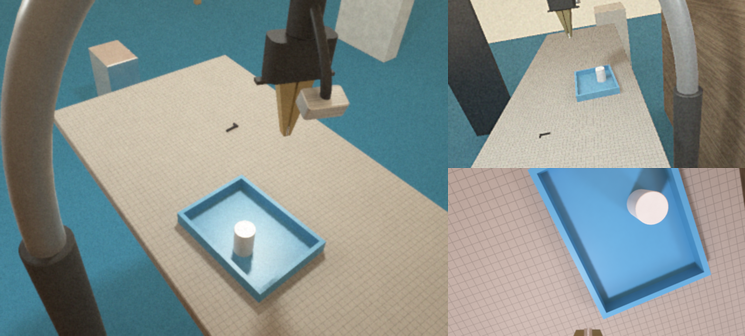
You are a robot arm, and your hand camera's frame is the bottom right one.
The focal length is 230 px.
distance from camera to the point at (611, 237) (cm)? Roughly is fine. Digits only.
31
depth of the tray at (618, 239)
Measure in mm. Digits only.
309
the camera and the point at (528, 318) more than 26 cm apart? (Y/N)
Y
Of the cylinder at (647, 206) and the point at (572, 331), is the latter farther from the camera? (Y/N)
Y
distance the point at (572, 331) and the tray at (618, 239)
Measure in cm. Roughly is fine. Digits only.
16
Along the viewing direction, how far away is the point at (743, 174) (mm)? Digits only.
817
